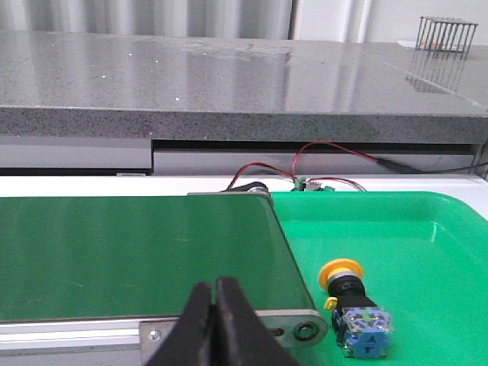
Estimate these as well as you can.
- how far forward along the tool axis is the metal end bracket at pixel column 284, row 328 relative to the finger tips
Use inches. Tell me briefly.
- 4.8in along the approach axis.
- How far is the green belt at pixel column 102, row 254 from my fingertips in inches? Tell me briefly.
- 8.3in away.
- Is it the green tray at pixel column 432, row 233 or the button at pixel column 354, row 309 that's closer to the gripper fingers? Tell me briefly.
- Go with the button.
